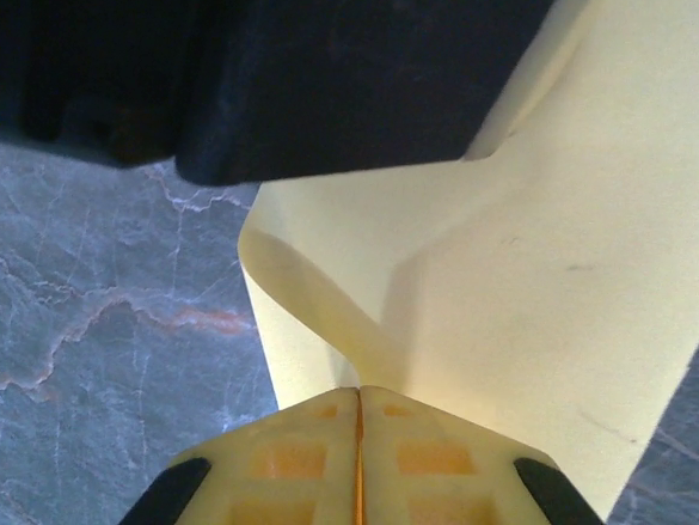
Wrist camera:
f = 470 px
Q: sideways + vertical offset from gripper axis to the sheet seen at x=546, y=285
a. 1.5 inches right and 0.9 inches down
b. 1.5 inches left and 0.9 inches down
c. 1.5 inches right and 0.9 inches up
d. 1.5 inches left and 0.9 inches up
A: c
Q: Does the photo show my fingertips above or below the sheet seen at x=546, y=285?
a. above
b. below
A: b
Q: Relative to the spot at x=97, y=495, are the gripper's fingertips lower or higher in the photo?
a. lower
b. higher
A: b
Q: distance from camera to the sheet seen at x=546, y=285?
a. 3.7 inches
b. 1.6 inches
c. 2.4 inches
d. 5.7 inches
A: a
